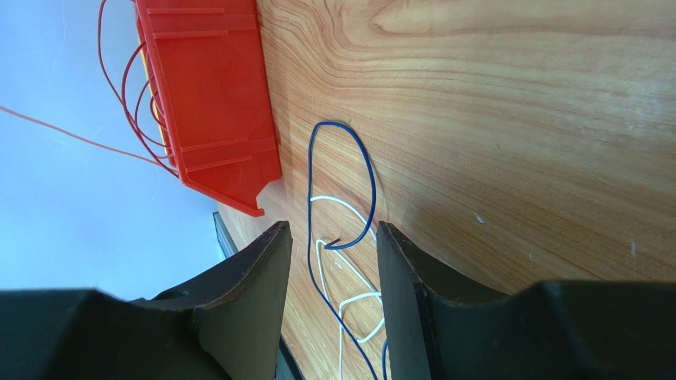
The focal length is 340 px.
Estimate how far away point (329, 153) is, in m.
0.20
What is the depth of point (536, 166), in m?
0.09
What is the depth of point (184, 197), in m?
0.75
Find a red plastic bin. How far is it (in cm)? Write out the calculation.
Pixel: (200, 36)
Edge pixels: (159, 114), (269, 97)
Size in the image = √((269 − 159)² + (114 − 97)²) = 111 px
Physical size ≈ 8.1 cm
Distance from the camera = focal length × physical size ÷ size in the image = 340 × 8.1 ÷ 111 = 24.8 cm
